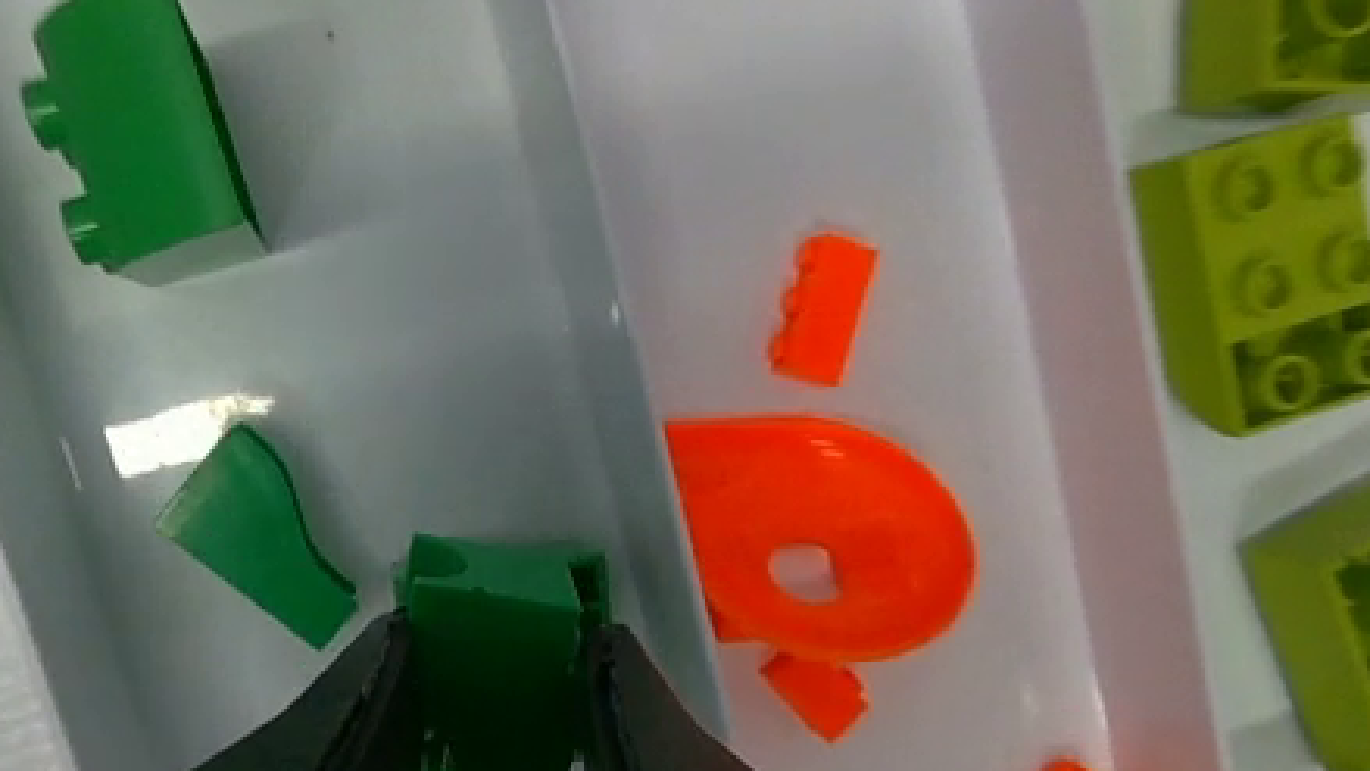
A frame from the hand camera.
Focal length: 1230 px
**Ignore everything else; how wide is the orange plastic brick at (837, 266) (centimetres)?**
Roughly 1.3cm

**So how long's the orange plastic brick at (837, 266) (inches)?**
Roughly 1.0in

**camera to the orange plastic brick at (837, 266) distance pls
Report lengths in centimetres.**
Roughly 20.0cm

